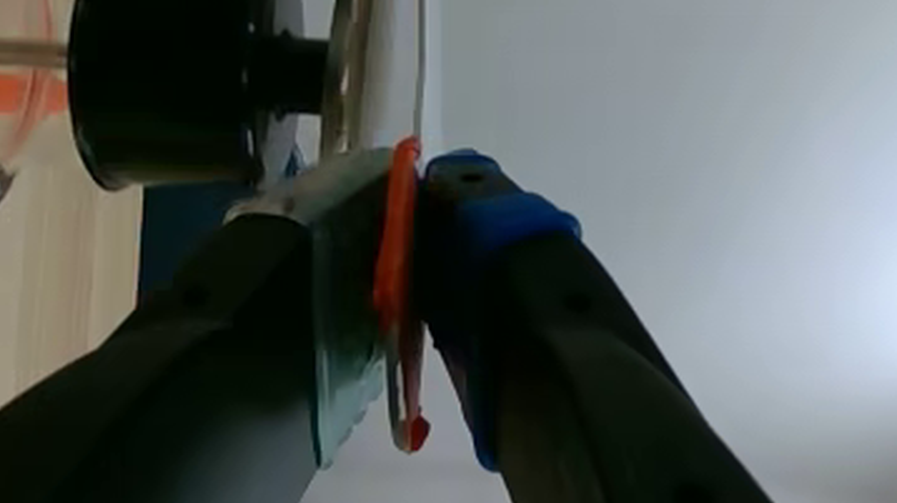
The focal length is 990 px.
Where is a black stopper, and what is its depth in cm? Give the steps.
Pixel: (196, 68)
Opposite edges: (68, 60), (324, 60)
Size in the image = 324 - 68 = 256 px
Actual size ≈ 3.5 cm
Distance = focal length × actual size / size in the image = 990 × 3.5 / 256 = 13.5 cm
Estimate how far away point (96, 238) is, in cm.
46.2
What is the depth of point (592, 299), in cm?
9.0
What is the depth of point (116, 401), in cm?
7.1
